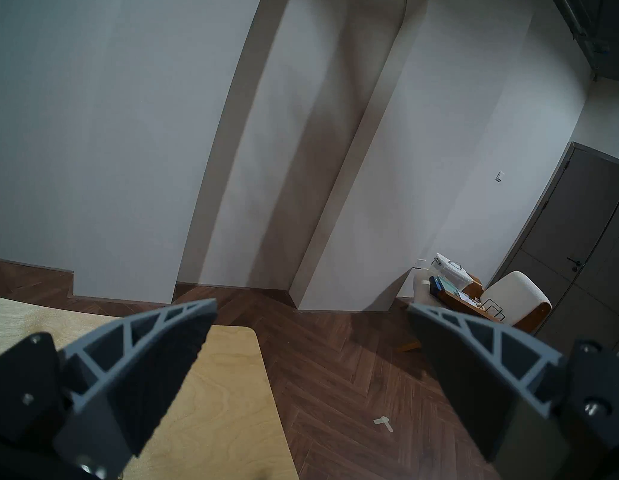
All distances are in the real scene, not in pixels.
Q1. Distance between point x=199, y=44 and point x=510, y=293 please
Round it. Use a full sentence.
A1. The distance separating point x=199, y=44 and point x=510, y=293 is roughly 2.2 m.

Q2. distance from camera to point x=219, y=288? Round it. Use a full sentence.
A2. Measured from the camera, point x=219, y=288 is 1.8 m away.

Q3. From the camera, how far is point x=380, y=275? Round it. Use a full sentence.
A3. Looking through the camera, point x=380, y=275 is about 2.1 m away.

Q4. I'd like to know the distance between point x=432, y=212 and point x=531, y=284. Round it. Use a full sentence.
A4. The straight-line distance between point x=432, y=212 and point x=531, y=284 is 0.8 m.

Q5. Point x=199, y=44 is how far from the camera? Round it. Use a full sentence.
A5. Judging by eye, point x=199, y=44 is 1.0 m from the camera.

